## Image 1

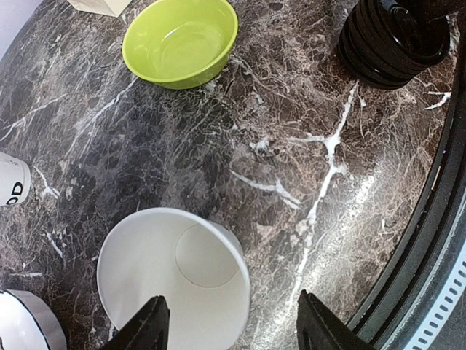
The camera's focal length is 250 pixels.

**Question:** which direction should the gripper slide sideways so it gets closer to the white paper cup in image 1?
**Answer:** left

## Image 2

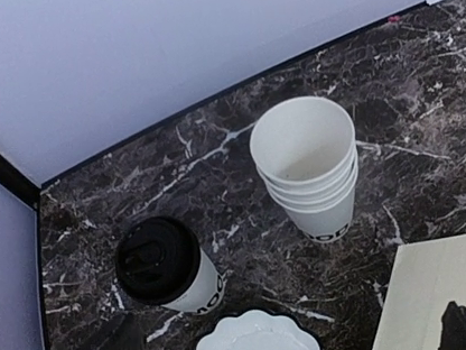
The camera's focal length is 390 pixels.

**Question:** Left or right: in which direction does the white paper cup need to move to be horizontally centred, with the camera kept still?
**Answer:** left

